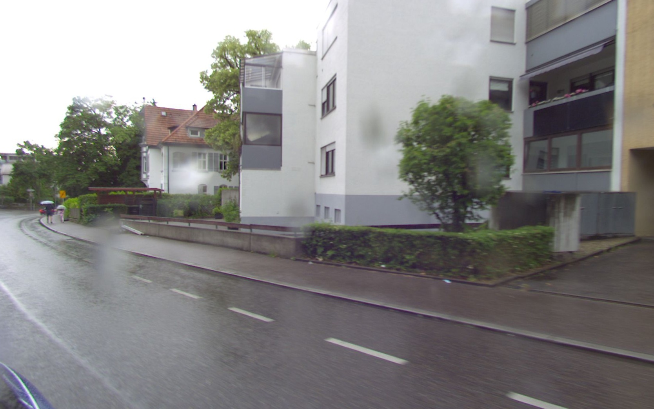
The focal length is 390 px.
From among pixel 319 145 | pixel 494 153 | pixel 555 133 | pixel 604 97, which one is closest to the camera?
pixel 494 153

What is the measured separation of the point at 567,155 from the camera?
1628cm

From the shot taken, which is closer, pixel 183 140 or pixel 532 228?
pixel 532 228

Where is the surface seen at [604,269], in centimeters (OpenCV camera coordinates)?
(555, 127, 767)

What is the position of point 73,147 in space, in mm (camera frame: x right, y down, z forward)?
(-31044, -6838, 48900)

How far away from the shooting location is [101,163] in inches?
2121

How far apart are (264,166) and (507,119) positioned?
1334 centimetres

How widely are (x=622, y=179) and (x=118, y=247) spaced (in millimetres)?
17169

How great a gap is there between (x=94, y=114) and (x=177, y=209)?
3109 cm

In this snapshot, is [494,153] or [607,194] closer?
[494,153]

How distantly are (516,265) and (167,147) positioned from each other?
40.8 m

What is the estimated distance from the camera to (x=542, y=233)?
7.61m

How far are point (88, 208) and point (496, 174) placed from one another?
88.7ft

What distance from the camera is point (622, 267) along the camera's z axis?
776 cm

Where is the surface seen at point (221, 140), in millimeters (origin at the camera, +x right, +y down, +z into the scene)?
(-9003, -5337, 33742)

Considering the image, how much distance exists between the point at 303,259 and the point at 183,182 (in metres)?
36.5

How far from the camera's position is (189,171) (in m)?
42.9

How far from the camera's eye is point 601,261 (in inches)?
332

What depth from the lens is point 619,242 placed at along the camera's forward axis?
1031 centimetres

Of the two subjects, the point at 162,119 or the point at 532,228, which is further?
the point at 162,119

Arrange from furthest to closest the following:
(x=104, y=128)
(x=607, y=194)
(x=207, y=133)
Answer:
(x=104, y=128)
(x=207, y=133)
(x=607, y=194)

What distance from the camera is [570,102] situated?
46.5ft

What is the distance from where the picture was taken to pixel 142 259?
11616 mm
